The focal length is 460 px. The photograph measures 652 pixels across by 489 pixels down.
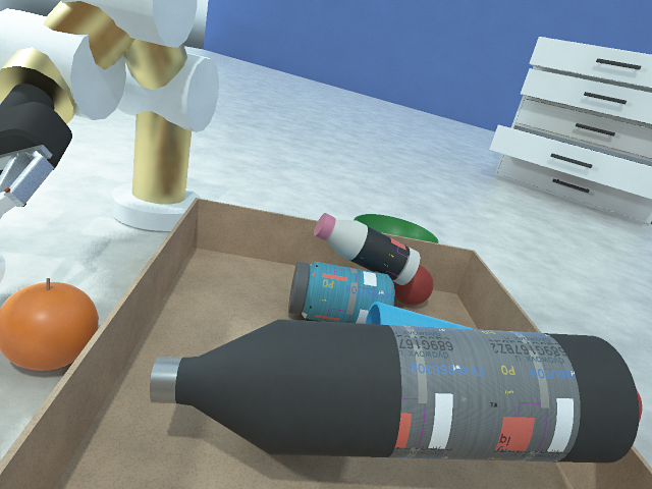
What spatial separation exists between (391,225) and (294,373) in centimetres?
57.6

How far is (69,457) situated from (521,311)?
44.4cm

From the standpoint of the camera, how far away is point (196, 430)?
1.177 ft

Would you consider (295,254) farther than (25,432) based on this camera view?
Yes

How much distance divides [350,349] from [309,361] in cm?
2.8

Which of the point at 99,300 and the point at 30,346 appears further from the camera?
the point at 99,300

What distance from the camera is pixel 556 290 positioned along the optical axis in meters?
0.796

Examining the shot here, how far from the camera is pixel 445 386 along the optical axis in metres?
0.284

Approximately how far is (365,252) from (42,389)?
33.6 centimetres

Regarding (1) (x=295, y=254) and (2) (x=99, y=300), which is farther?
(1) (x=295, y=254)

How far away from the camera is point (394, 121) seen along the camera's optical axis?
2.683m

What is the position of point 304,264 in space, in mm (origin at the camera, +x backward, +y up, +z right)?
(-522, -23, -25)

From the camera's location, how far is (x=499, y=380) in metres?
0.290

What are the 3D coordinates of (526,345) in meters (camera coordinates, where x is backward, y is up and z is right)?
(-0.310, -0.068, 0.135)

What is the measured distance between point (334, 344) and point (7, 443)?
9.40 inches

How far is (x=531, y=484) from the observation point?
1.251ft

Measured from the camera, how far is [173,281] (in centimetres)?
55.2

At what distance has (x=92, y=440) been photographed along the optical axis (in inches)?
13.04

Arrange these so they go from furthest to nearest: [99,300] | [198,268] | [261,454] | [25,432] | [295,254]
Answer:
[295,254]
[198,268]
[99,300]
[261,454]
[25,432]

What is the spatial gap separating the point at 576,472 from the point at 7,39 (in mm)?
699

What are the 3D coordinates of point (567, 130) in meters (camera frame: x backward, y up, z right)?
(-1.555, 0.383, 0.816)

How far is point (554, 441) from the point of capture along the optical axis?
0.292 m

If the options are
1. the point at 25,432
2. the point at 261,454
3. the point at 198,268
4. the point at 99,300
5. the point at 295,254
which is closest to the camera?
the point at 25,432
